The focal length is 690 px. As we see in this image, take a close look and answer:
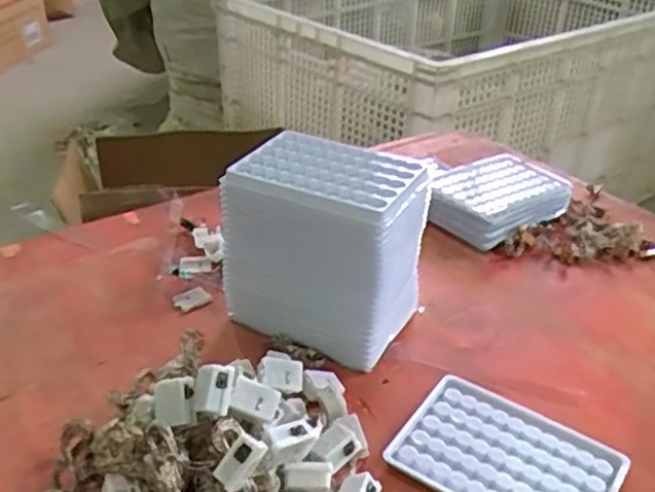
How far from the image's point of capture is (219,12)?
5.052ft

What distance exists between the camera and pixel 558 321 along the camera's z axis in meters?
0.576

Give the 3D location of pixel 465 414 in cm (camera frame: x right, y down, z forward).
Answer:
(9.4, 11.5, 47.2)

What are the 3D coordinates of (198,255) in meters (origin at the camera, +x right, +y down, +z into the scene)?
(-0.118, 0.009, 0.637)

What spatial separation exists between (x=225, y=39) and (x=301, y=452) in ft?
4.455

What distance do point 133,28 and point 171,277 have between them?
1889 millimetres

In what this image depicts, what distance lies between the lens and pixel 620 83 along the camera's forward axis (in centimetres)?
146.0

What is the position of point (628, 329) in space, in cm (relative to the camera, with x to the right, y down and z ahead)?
(24.7, 6.9, 56.7)

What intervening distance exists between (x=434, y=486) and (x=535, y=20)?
6.795 ft

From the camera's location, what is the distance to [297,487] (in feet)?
1.230

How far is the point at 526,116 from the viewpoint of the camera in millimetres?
1311

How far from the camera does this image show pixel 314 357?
51.2cm

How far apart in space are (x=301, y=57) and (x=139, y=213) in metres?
0.750

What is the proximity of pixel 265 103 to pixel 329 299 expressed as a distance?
1135 millimetres

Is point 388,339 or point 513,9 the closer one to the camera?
point 388,339

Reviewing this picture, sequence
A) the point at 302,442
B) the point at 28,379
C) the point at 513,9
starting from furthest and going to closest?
1. the point at 513,9
2. the point at 28,379
3. the point at 302,442

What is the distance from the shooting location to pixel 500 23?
2.174m

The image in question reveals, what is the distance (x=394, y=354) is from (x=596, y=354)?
0.160 m

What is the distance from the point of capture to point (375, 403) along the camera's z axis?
48.5 cm

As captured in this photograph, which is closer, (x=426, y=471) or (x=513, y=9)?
(x=426, y=471)

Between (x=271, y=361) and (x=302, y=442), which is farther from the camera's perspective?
(x=271, y=361)

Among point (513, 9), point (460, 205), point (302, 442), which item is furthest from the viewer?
point (513, 9)

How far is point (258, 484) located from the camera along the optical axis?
0.360m
